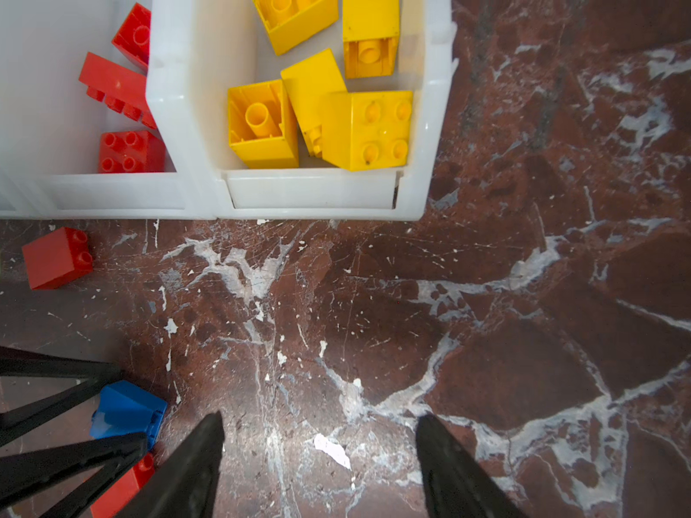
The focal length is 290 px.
Is the claim 'the yellow brick at 365,139 is nearer the camera than the red lego at 57,257' false?
no

Which side edge of the image is the red lego at 57,257 not nearer to than the yellow lego at 261,117, right or left?
right

If the photo is rotated 180 degrees, on which side of the yellow lego at 261,117 does the blue lego at 132,411 appear, right or left?
right

Which direction, right or left, is a sideways-moving arm going if it passes over the blue lego at 132,411 before the yellow brick at 365,139?
right

If the red lego at 57,257 and the yellow brick at 365,139 swapped places, would the red lego at 57,257 end up farther from the camera than it is now?
no

If the yellow brick at 365,139 stays put and the red lego at 57,257 is nudged so they separate, which way is the red lego at 57,257 nudged, right or left, as the camera sees it?
left

